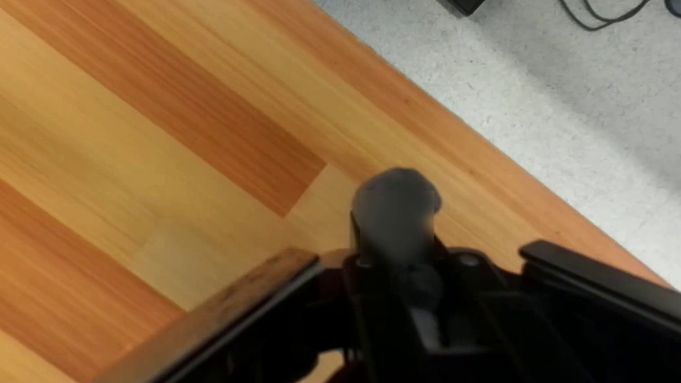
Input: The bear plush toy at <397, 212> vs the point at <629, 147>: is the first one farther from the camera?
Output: no
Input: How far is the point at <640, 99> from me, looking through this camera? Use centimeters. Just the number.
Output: 85.3
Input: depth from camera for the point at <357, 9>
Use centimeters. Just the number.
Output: 81.5
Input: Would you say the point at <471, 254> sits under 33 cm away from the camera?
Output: yes
